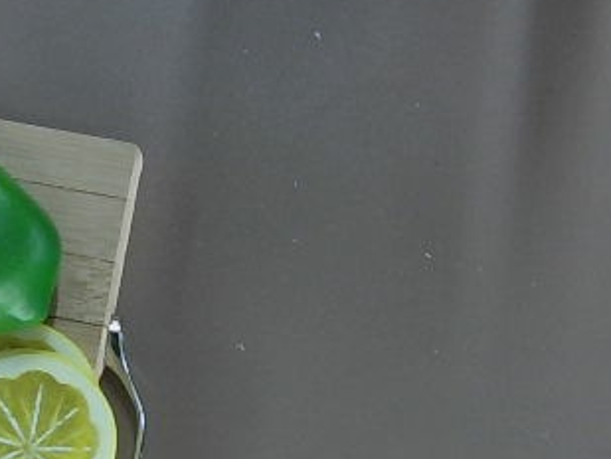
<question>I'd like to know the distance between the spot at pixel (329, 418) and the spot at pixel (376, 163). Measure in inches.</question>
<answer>Just about 3.7 in.</answer>
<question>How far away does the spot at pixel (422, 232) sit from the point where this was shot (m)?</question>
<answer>0.338 m from the camera.</answer>
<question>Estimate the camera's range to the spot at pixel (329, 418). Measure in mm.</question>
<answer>The spot at pixel (329, 418) sits about 323 mm away.</answer>
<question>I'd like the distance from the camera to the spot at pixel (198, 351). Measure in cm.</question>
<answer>The spot at pixel (198, 351) sits about 32.2 cm away.</answer>
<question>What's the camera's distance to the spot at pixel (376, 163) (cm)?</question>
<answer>Somewhere near 34.1 cm.</answer>
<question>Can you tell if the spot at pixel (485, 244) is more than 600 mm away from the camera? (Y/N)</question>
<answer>N</answer>
